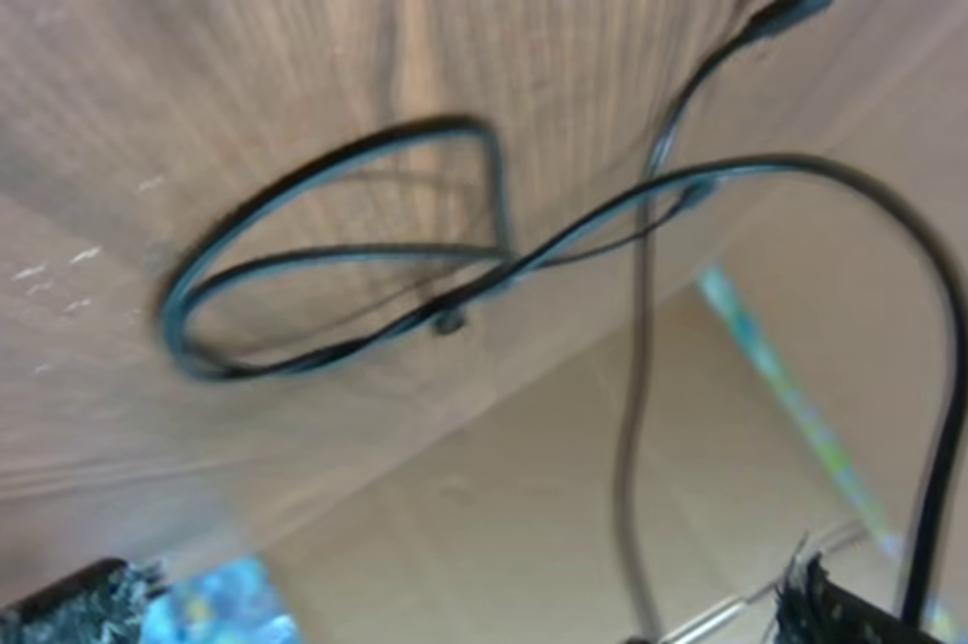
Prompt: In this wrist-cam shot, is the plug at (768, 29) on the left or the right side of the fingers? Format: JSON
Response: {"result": "right"}

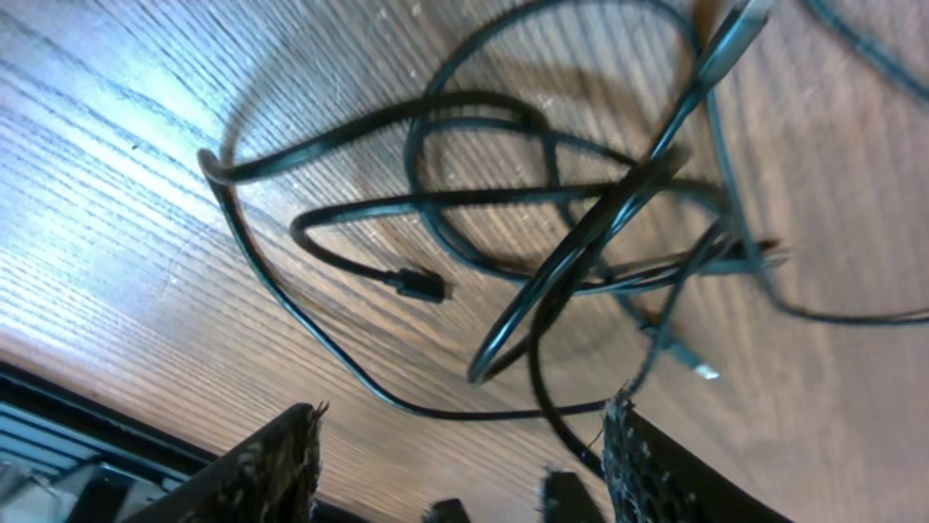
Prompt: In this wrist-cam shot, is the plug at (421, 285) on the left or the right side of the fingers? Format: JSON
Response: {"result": "left"}

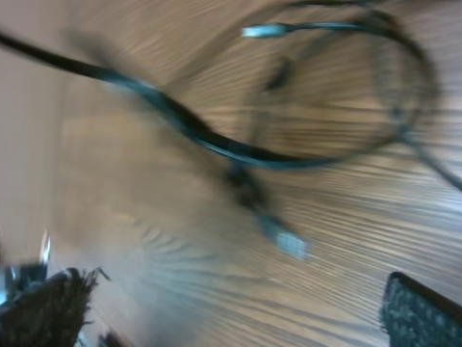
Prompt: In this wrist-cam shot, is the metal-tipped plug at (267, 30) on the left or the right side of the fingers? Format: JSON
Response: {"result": "right"}

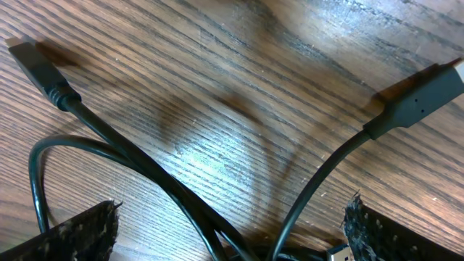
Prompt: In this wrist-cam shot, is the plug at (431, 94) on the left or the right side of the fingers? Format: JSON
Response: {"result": "right"}

